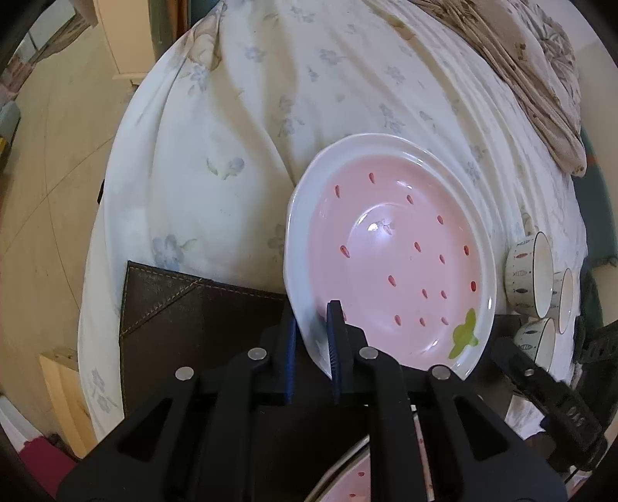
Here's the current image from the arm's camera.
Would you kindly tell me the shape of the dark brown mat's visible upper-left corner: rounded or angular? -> Angular
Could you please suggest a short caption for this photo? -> Robot gripper at a tableware setup
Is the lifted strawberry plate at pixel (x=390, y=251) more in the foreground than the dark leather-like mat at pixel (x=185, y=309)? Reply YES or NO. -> NO
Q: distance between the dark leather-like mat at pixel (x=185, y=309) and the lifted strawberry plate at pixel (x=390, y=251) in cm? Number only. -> 13.6
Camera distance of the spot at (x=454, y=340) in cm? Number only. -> 15.9
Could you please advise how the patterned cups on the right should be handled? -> Please grip them gently and lift them one at a time so they don't knock against each other.
